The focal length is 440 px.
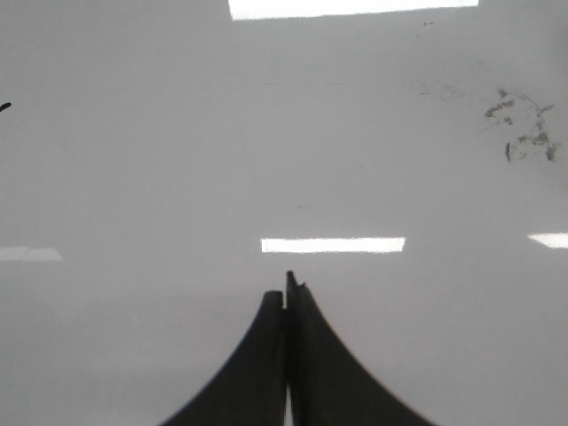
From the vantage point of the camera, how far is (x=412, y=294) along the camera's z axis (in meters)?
0.32

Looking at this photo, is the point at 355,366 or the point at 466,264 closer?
the point at 355,366

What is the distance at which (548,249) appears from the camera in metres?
0.32

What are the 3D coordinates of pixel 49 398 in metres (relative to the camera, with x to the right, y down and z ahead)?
(-0.169, 0.142, 0.321)

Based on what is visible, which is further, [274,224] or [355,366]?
[274,224]

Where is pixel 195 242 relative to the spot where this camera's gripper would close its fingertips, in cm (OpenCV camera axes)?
(-6.8, -0.2, 21.5)

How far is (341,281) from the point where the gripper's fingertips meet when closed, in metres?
0.21

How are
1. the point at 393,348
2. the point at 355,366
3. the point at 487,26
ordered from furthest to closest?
the point at 487,26, the point at 393,348, the point at 355,366

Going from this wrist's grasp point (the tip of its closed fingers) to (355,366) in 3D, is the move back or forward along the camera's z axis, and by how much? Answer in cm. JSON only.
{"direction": "back", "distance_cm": 4.0}

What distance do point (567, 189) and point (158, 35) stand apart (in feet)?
1.10

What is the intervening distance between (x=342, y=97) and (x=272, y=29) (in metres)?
0.08

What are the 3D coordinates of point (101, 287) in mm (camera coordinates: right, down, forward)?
(-135, 64, 330)

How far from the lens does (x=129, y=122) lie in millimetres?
345

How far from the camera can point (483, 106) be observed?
1.100ft

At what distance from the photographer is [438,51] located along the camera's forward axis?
34.2 centimetres

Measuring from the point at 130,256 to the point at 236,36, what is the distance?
191 mm

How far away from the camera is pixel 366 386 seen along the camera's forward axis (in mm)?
71

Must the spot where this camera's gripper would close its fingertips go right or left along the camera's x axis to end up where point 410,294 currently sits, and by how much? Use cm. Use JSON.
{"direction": "right", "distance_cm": 9.1}

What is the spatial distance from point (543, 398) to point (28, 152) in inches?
16.58

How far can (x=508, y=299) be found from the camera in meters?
0.32

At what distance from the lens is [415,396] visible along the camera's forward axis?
1.015 ft

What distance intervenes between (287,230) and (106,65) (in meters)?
0.20

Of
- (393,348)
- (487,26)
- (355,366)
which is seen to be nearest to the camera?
(355,366)

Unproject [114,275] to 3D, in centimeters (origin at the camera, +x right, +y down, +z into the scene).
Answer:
(-12.5, 5.5, 33.0)

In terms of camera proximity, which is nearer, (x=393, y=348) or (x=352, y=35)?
(x=393, y=348)

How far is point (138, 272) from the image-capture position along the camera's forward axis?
0.33 m

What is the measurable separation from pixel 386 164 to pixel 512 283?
0.12 metres
